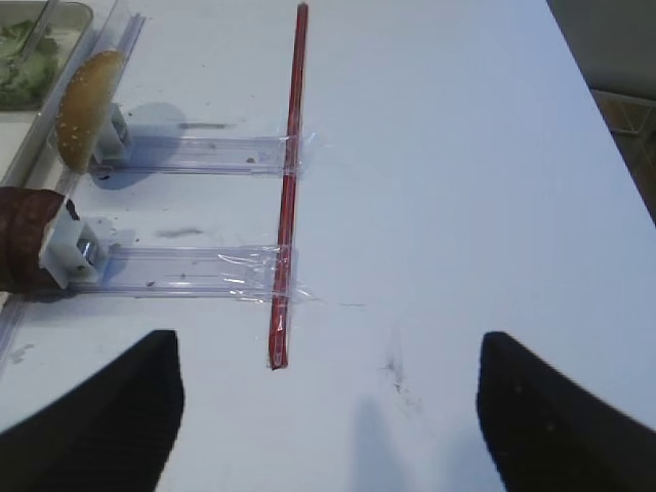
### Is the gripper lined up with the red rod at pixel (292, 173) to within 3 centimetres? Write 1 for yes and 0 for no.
0

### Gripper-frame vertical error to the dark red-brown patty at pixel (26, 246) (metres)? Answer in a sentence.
In the gripper frame, the vertical correction needed to align with the dark red-brown patty at pixel (26, 246) is 0.038 metres down.

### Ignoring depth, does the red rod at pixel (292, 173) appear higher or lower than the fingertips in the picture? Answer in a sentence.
The red rod at pixel (292, 173) is higher in the picture.

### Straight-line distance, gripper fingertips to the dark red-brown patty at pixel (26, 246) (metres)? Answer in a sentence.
The dark red-brown patty at pixel (26, 246) lies roughly 0.239 metres from the fingertips.

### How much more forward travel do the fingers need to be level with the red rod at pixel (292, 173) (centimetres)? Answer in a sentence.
In the gripper's forward direction, the gap from the tips to the red rod at pixel (292, 173) measures 28.3 centimetres.

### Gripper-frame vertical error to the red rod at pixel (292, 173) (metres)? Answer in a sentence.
The up/down move of the end effector in its own frame that lines it up with the red rod at pixel (292, 173) is 0.029 metres down.

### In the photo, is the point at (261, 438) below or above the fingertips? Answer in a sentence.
The point at (261, 438) appears below the fingertips in the photo.

